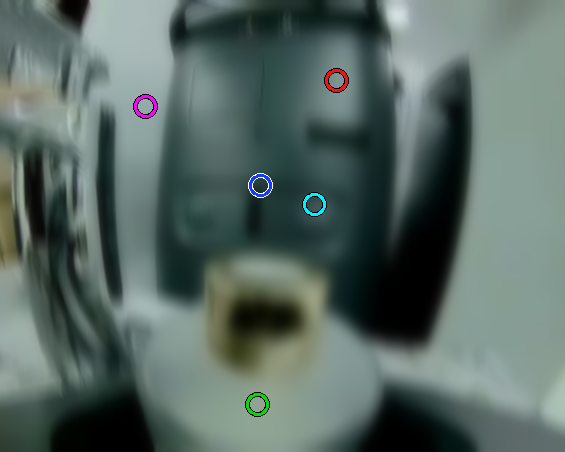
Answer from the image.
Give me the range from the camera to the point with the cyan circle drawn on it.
428 millimeters
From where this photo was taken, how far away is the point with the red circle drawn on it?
411 millimeters
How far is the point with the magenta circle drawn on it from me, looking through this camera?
606 millimeters
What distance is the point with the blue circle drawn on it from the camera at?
433 millimeters
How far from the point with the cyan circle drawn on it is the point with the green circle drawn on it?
405 millimeters
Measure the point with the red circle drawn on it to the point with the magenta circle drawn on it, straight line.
552 millimeters
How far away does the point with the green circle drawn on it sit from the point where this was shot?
35 millimeters
